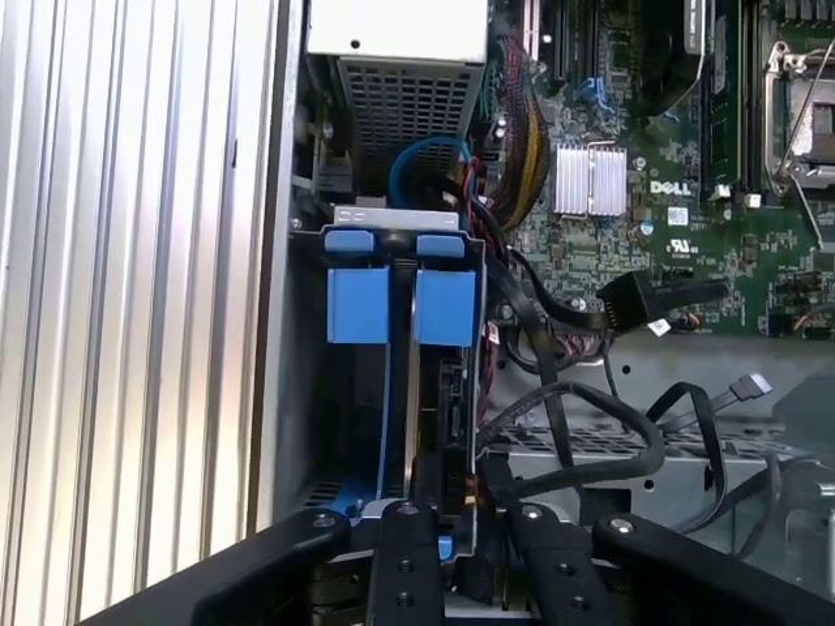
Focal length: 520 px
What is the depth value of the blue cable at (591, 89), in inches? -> 12.3 inches
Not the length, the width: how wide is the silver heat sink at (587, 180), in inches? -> 1.8 inches
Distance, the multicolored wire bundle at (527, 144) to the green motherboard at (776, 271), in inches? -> 7.9 inches
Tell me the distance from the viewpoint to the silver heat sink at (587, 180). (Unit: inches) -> 12.5 inches
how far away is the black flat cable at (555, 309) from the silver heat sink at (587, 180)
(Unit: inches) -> 3.3 inches
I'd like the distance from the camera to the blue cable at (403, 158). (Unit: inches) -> 9.6 inches
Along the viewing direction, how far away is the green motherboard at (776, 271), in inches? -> 12.8 inches
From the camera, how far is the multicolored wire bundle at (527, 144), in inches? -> 9.5 inches
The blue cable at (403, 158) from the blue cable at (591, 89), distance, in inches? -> 5.8 inches
